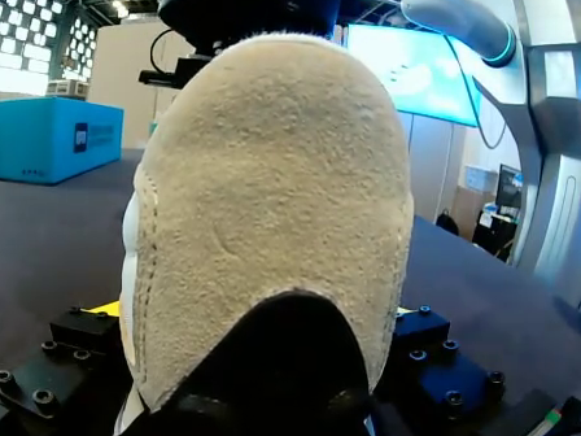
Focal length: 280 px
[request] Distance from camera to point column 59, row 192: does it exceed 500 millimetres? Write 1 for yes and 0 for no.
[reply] 0
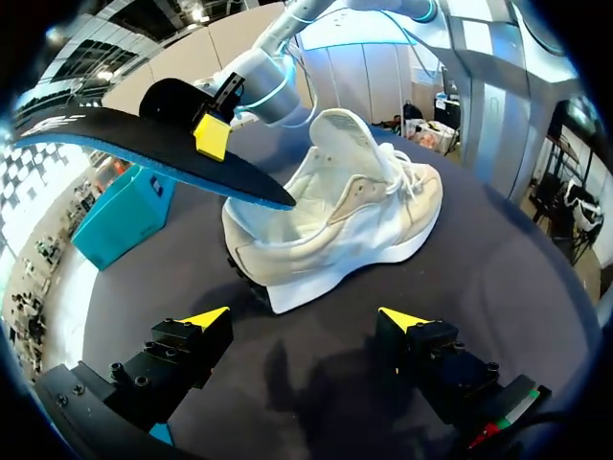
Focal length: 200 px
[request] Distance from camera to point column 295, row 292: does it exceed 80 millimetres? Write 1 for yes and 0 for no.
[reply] 1
